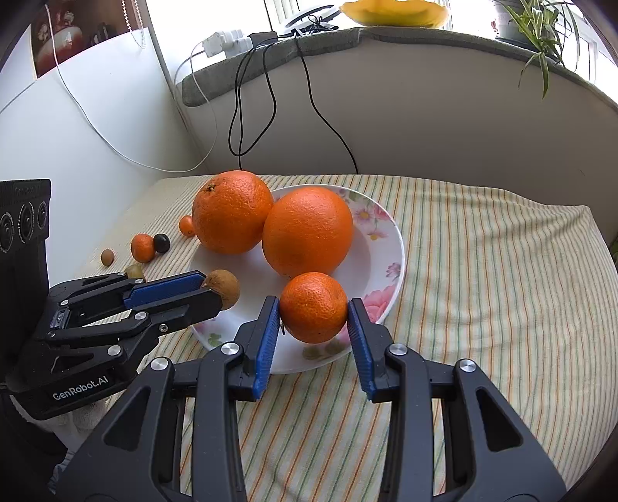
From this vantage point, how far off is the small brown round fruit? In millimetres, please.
Roughly 137 mm.

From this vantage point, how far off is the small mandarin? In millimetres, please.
Roughly 106 mm.

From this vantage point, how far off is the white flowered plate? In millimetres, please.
Roughly 169 mm.

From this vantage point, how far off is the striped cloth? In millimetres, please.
Roughly 163 mm.

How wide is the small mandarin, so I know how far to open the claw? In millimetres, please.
Roughly 33 mm.

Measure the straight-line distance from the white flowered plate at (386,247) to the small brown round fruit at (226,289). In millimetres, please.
Roughly 114 mm.

